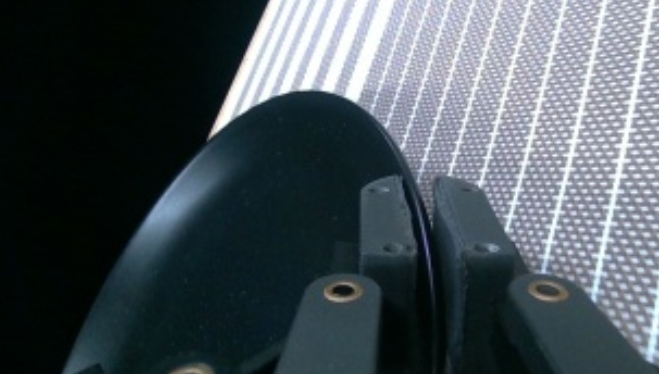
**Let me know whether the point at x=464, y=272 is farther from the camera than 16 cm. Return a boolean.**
False

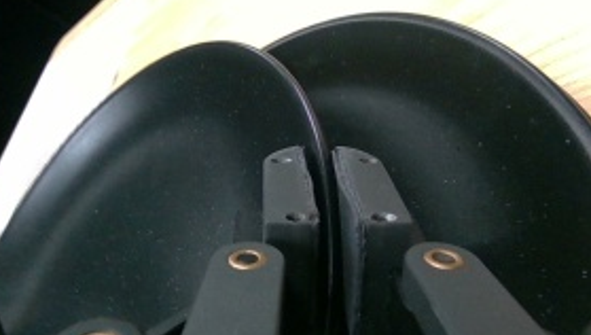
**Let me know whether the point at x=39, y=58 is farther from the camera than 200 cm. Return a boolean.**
False

